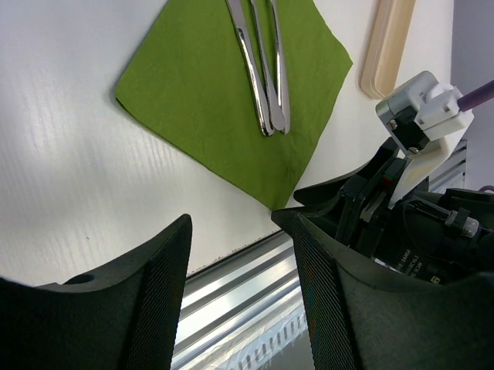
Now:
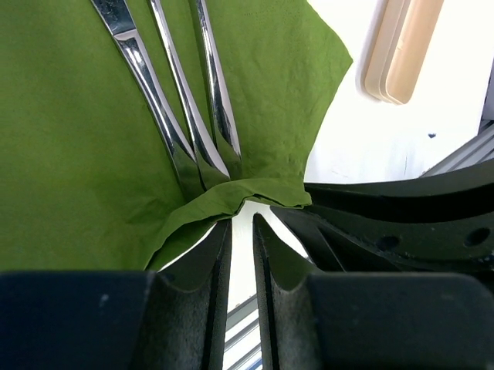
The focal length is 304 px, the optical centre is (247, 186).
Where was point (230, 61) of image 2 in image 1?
[286, 49]
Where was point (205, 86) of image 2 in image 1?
[274, 61]
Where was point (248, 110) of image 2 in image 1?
[294, 81]
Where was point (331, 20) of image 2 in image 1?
[338, 36]
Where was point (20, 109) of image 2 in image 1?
[193, 53]
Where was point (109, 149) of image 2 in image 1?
[226, 85]
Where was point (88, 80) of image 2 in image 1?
[221, 45]
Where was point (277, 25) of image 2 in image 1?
[310, 33]
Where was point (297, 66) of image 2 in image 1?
[320, 60]
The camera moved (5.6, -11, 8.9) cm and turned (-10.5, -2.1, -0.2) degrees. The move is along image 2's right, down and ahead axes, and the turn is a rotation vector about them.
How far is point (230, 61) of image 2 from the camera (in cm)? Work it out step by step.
In image 1: (286, 49)
Lens distortion: small
Without the rotation = (286, 49) rotated by (10.5, 2.1, 0.2) degrees = (303, -26)
Disparity in y = -26 - 61 = -87 px
Pixels from centre = -26 - 186 = -212 px
Depth = (focal length × move down - pixels from centre × move ahead) / disparity = (304 × (-11) - (-212) × 8.9) / (-87) = (-3344 - (-1886.8)) / (-87) = -1457.2 / (-87) = 16.7 cm
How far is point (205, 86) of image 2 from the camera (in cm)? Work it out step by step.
In image 1: (274, 61)
Lens distortion: small
Without the rotation = (274, 61) rotated by (10.5, 2.1, 0.2) degrees = (289, -11)
Disparity in y = -11 - 86 = -97 px
Pixels from centre = -11 - 186 = -197 px
Depth = (focal length × move down - pixels from centre × move ahead) / disparity = (304 × (-11) - (-197) × 8.9) / (-97) = (-3344 - (-1753.3)) / (-97) = -1590.7 / (-97) = 16.4 cm
